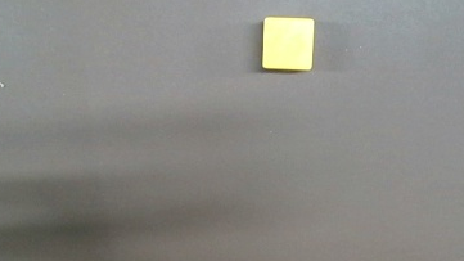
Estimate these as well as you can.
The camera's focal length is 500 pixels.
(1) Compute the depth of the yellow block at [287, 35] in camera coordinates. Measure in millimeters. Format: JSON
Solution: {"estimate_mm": 488}
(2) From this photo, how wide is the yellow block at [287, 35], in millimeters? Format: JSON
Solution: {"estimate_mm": 48}
